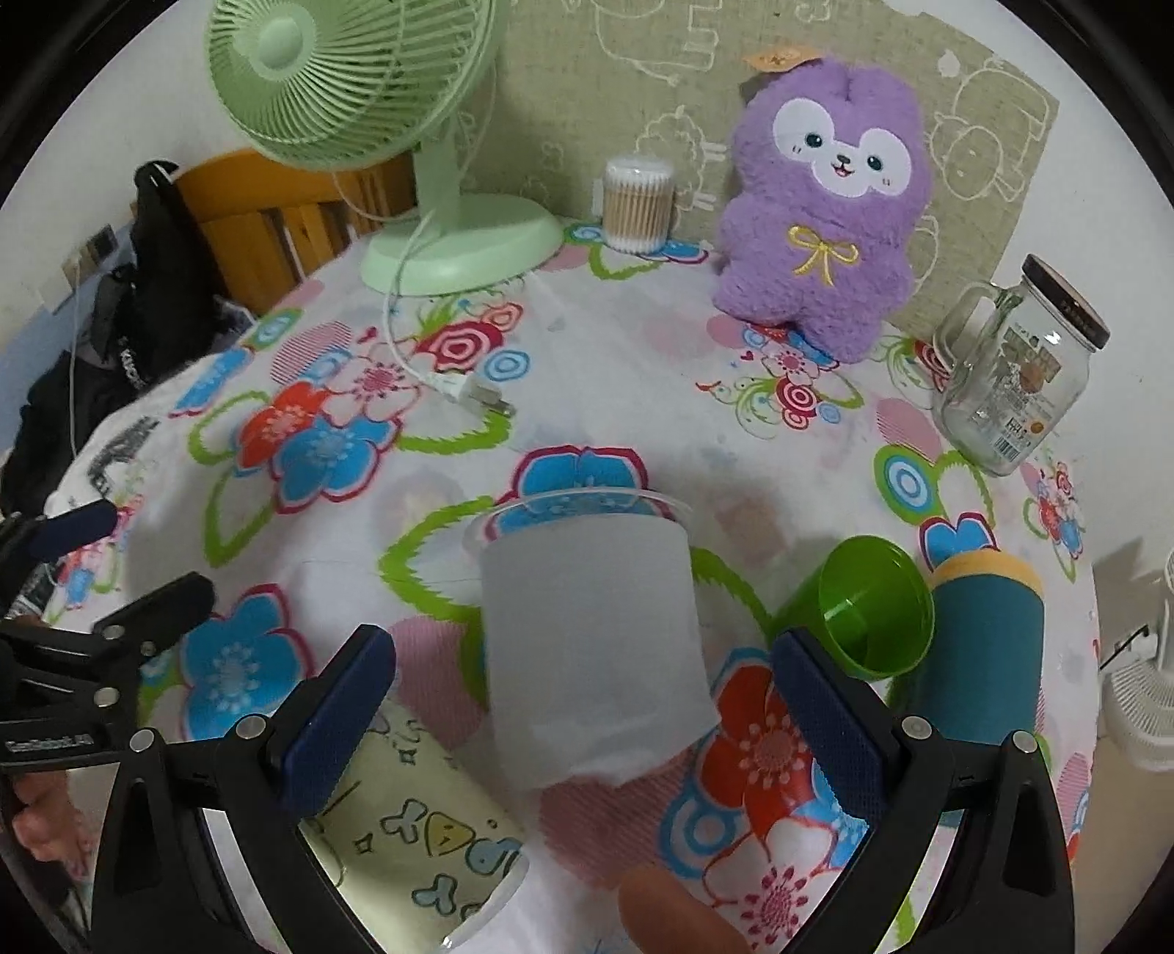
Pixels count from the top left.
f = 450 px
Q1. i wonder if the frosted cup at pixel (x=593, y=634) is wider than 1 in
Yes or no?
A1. Yes.

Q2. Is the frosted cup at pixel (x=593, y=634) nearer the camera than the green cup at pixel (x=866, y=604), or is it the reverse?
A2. The frosted cup.

